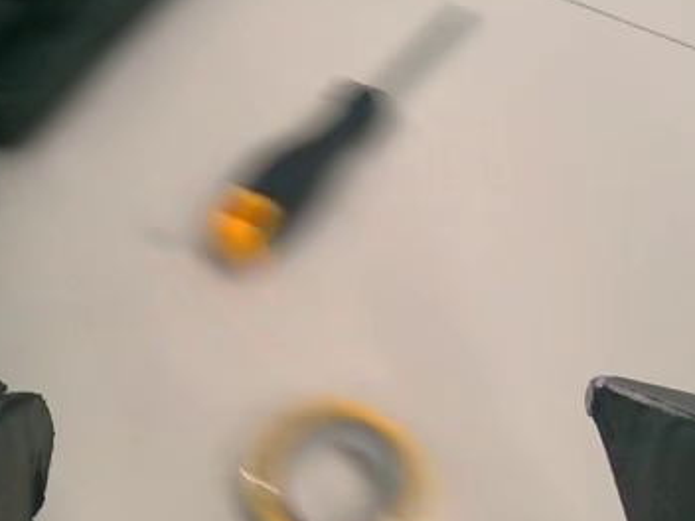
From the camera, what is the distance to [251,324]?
243 millimetres

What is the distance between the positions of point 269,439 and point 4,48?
0.17 meters

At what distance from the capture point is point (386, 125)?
0.29 meters

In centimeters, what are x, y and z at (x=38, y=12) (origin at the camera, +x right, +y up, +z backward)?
(-11.4, 9.1, -28.2)

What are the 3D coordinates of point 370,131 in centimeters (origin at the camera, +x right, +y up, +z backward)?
(0.7, 4.5, -28.1)

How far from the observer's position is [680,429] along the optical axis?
82mm

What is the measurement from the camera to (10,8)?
0.919 feet

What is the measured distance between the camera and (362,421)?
21.7cm

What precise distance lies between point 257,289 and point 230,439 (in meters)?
0.05

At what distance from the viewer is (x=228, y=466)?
21.6 centimetres

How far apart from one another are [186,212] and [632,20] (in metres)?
0.20

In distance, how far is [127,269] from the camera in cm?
25.0

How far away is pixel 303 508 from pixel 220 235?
89mm

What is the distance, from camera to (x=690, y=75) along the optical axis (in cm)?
32.4

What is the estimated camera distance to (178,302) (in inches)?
9.64

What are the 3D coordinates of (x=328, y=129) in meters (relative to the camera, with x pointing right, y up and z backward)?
(-0.008, 0.045, -0.272)
